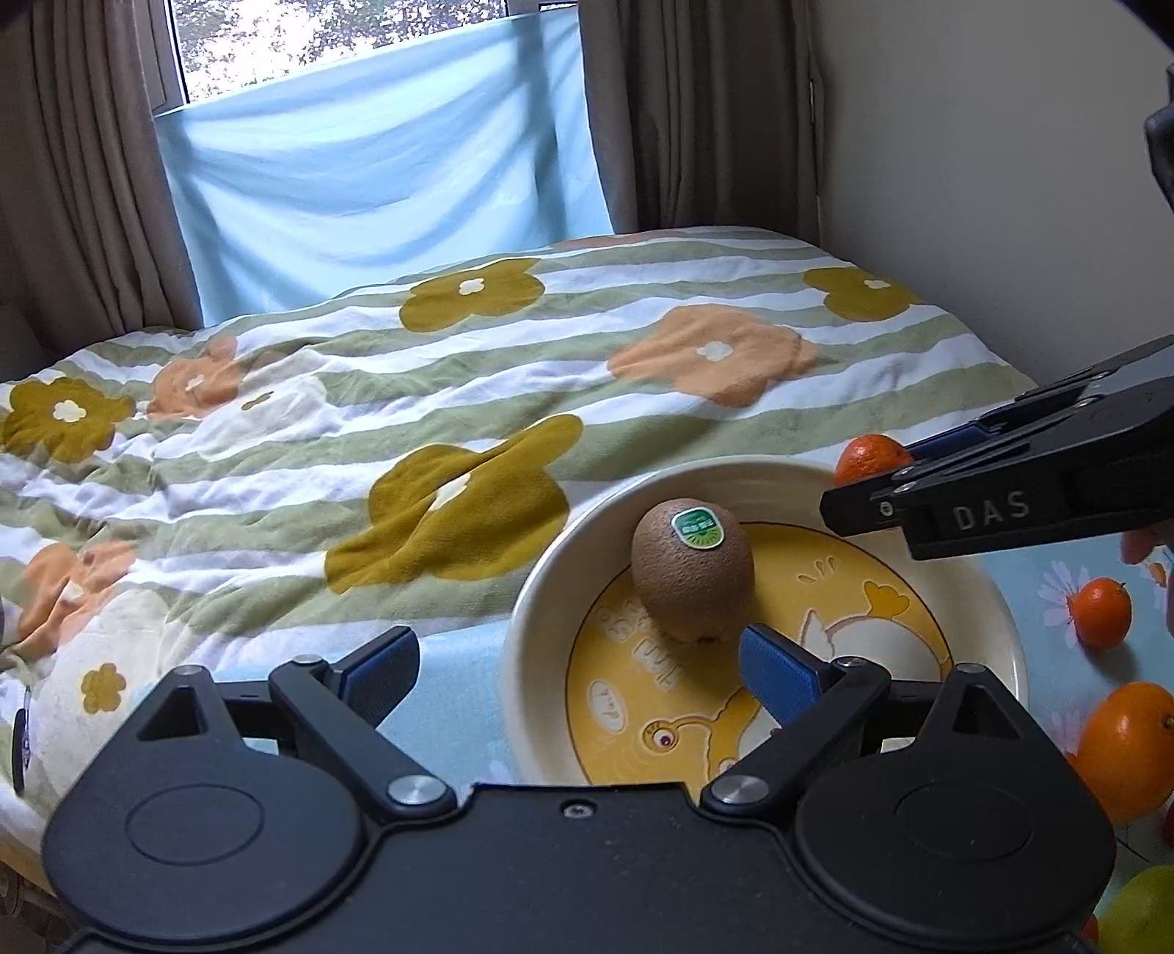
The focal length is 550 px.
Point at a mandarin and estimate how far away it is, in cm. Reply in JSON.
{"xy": [870, 457], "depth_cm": 18.3}
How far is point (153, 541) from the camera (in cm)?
60.0
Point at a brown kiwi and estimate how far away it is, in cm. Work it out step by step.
Position in the image: (692, 569)
Opposite edges: (630, 570), (753, 570)
Size in the image = 753 - 630 = 123 px
Physical size ≈ 4.9 cm
Distance from the camera = focal length × physical size / size in the image = 550 × 4.9 / 123 = 21.9 cm
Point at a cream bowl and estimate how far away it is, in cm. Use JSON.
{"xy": [536, 588], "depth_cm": 20.8}
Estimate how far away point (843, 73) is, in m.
0.840
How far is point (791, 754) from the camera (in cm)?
6.9
